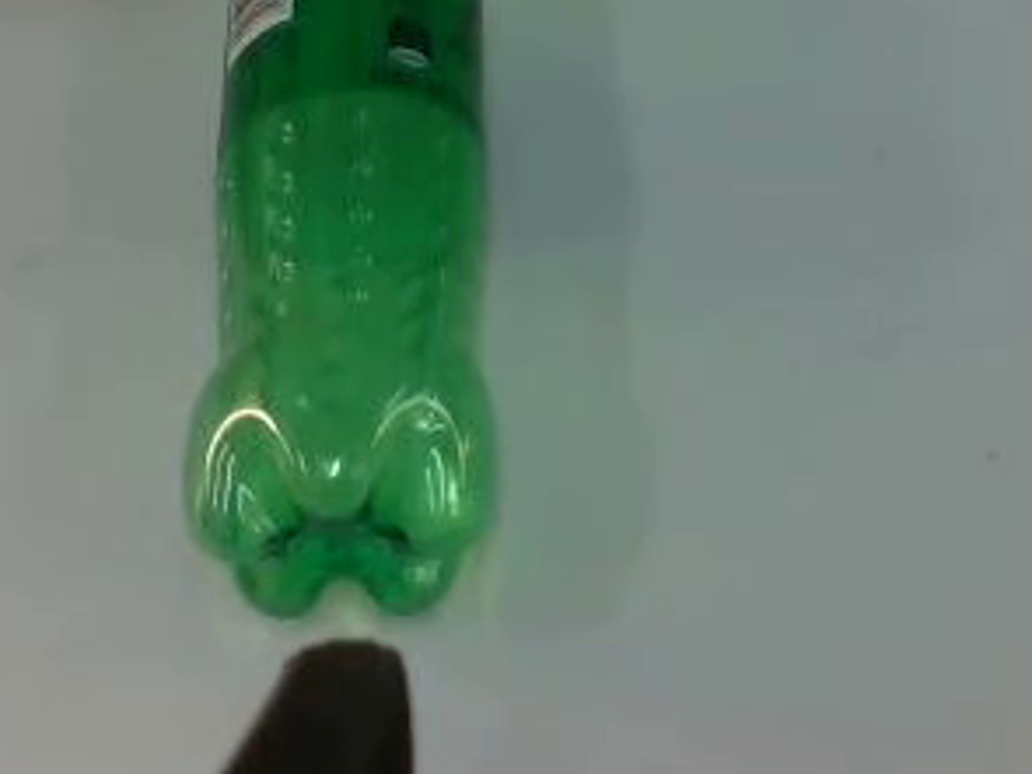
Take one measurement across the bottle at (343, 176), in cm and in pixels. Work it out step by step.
True size: about 5.7 cm
Edge pixels: (218, 176), (484, 176)
Apparent size = 484 - 218 = 266 px
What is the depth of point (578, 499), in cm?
45.7
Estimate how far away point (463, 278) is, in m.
0.443
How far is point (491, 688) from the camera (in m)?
0.429
